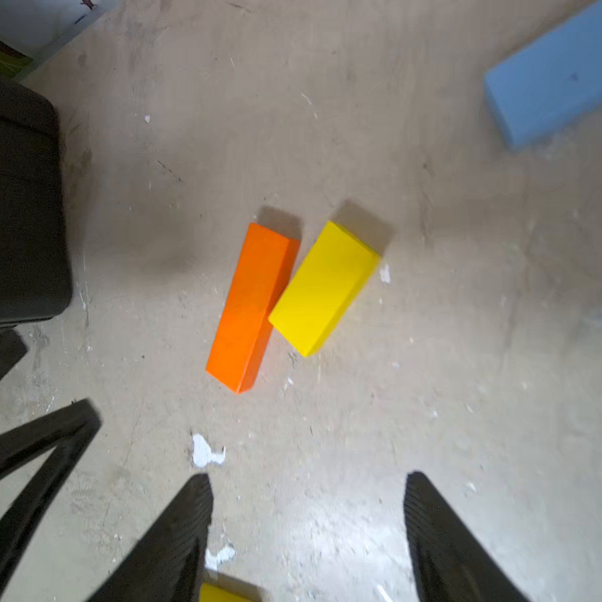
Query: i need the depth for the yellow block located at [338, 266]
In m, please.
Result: The depth is 0.166 m.
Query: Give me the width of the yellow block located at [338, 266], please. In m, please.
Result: My estimate is 0.032 m.
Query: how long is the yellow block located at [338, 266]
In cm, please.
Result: I make the yellow block located at [338, 266] about 6.1 cm.
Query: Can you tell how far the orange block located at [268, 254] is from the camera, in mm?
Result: The depth is 187 mm.
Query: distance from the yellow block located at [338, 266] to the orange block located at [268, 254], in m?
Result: ~0.043 m
